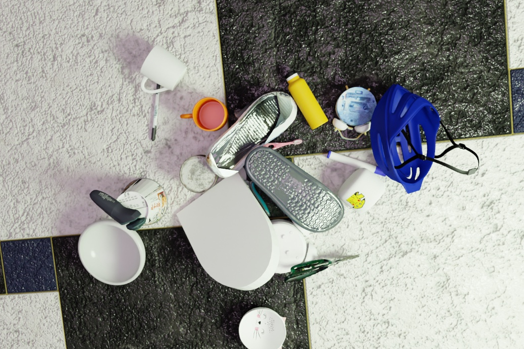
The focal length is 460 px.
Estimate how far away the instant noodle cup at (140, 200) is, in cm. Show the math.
Edges: (128, 184), (163, 215)
Physical size across the line of sight ≈ 11.4 cm
Apparent size = √((163 - 128)² + (215 - 184)²) = 47 px
Distance from the camera = focal length × physical size / apparent size = 460 × 11.4 / 47 = 111.6 cm
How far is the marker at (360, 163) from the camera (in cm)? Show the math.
Edges: (327, 154), (383, 172)
Physical size across the line of sight ≈ 14.2 cm
Apparent size = √((383 - 327)² + (172 - 154)²) = 59 px
Distance from the camera = focal length × physical size / apparent size = 460 × 14.2 / 59 = 110.7 cm
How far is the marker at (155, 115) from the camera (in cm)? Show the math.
Edges: (157, 84), (152, 141)
Physical size across the line of sight ≈ 14.3 cm
Apparent size = √((157 - 152)² + (141 - 84)²) = 57 px
Distance from the camera = focal length × physical size / apparent size = 460 × 14.3 / 57 = 115.4 cm
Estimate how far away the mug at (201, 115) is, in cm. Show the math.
Edges: (180, 115), (228, 115)
Physical size across the line of sight ≈ 11.4 cm
Apparent size = 228 - 180 = 48 px
Distance from the camera = focal length × physical size / apparent size = 460 × 11.4 / 48 = 109.2 cm
